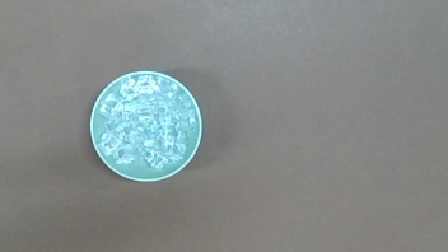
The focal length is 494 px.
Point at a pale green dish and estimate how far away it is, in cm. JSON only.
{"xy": [97, 128], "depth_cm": 60.0}
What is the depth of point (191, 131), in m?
0.607
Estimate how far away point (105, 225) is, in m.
0.663
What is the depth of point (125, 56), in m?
0.635
